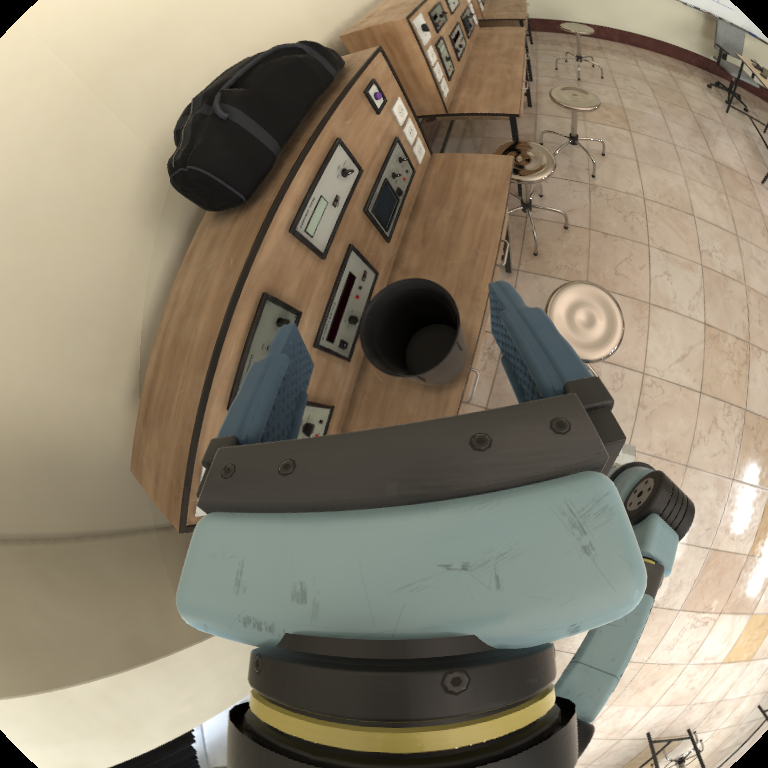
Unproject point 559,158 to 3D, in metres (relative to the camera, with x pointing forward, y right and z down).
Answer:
(1.557, 1.249, -1.604)

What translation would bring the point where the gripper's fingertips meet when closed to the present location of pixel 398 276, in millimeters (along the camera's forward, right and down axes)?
(878, 45, -341)

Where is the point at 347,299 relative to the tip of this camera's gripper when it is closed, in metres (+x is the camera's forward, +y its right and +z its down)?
(0.700, -0.108, -0.209)

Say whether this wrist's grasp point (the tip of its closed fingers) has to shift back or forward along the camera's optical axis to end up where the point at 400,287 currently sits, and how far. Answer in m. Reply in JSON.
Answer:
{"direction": "forward", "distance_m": 0.586}

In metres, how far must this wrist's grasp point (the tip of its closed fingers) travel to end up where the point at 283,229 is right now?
0.57

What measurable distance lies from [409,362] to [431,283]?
31.9cm

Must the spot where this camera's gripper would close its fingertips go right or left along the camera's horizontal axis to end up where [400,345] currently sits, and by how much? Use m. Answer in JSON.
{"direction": "right", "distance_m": 0.044}

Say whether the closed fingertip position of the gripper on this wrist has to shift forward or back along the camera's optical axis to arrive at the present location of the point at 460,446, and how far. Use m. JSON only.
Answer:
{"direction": "back", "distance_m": 0.090}

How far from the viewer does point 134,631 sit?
1.382 feet

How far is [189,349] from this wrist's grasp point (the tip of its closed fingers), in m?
0.59

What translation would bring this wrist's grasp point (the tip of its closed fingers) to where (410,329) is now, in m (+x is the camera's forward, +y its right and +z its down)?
(0.783, 0.075, -0.137)

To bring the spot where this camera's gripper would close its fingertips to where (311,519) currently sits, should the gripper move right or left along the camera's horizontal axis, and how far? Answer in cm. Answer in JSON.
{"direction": "left", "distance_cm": 1.9}

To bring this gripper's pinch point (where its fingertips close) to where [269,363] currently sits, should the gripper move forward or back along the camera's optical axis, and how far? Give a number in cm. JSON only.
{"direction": "back", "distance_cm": 2.6}

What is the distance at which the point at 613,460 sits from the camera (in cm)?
6.6

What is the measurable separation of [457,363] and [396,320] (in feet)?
0.69

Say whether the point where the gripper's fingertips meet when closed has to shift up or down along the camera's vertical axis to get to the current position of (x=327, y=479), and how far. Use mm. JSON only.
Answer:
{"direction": "down", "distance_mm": 49}

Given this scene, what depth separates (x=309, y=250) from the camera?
675 mm

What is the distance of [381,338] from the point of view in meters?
0.82

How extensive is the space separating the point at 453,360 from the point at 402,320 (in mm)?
225

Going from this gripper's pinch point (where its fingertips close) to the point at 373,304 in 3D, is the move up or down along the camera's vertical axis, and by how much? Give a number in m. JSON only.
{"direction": "up", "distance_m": 0.166}
